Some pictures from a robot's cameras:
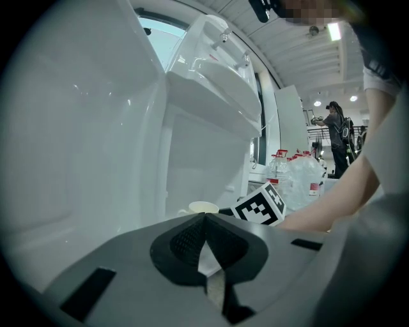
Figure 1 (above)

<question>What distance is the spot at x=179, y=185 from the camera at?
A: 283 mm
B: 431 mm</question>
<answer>A</answer>
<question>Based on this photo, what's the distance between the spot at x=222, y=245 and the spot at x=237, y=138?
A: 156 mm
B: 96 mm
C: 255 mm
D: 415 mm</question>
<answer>C</answer>
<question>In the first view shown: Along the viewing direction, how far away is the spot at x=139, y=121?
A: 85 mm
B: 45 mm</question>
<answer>A</answer>
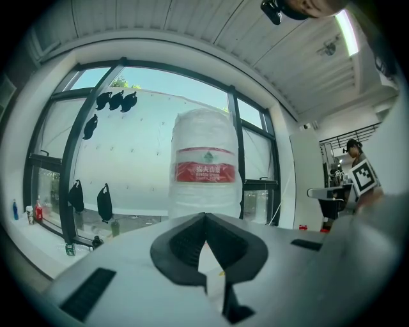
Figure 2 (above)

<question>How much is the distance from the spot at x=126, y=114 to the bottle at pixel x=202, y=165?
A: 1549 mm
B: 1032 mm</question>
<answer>B</answer>
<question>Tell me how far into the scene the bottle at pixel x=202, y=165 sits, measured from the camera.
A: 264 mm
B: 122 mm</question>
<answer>A</answer>
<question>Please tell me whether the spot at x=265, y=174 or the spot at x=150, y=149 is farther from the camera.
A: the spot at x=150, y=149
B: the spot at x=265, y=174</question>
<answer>B</answer>
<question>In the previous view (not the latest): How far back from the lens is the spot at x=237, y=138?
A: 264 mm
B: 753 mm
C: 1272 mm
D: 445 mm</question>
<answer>A</answer>
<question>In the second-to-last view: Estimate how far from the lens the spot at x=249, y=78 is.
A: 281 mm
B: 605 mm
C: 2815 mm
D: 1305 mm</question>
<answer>A</answer>
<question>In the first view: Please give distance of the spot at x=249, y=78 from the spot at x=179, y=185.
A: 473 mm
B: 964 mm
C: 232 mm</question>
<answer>A</answer>
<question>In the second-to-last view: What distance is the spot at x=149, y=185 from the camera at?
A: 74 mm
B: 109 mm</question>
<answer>B</answer>
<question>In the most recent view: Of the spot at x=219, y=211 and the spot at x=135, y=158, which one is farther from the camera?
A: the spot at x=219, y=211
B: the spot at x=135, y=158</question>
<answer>B</answer>
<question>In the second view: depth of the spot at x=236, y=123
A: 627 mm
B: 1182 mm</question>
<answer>B</answer>
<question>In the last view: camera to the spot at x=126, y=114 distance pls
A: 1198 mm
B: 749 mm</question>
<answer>B</answer>
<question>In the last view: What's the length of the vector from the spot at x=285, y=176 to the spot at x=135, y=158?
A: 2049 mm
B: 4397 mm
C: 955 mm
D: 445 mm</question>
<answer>A</answer>
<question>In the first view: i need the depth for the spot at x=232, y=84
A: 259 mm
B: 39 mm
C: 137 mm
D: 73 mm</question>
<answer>C</answer>
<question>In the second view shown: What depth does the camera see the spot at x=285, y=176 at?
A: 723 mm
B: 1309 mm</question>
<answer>B</answer>
